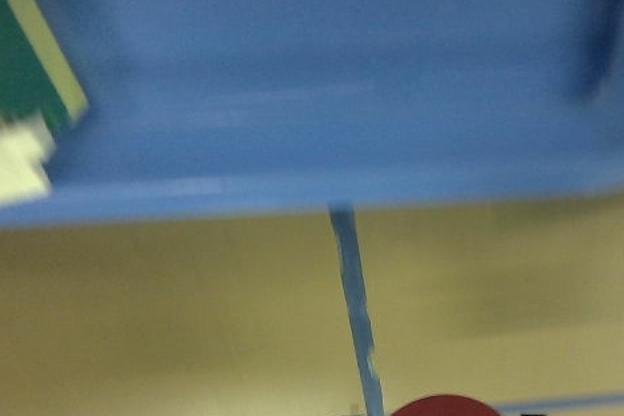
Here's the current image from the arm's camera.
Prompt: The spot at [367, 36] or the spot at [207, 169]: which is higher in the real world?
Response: It's the spot at [207, 169].

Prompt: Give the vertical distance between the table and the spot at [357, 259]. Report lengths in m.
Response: Its height is 0.000 m.

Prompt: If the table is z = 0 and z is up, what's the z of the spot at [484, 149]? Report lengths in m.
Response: It's 0.023 m up.

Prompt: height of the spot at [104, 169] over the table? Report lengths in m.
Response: Its height is 0.022 m.

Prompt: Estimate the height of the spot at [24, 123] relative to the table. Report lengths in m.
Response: It's 0.037 m up.

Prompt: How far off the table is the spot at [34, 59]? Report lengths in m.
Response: Its height is 0.019 m.

